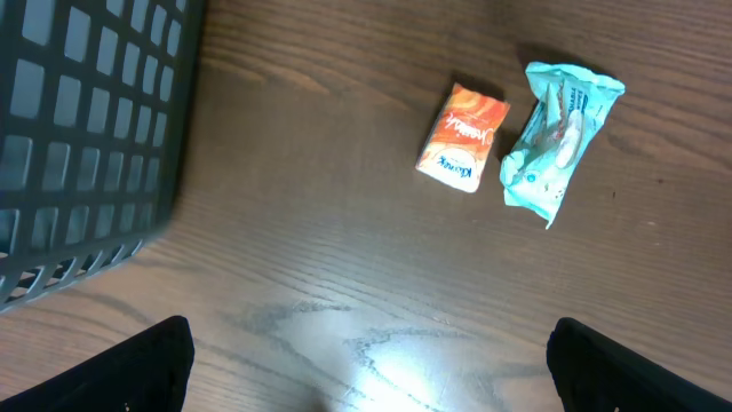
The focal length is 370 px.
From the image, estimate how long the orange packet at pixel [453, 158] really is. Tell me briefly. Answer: Approximately 72 millimetres.
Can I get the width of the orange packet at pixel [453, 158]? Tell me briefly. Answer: Approximately 46 millimetres.
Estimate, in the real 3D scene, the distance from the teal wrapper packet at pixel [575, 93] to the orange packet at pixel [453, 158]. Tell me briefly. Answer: Best guess: 100 millimetres.
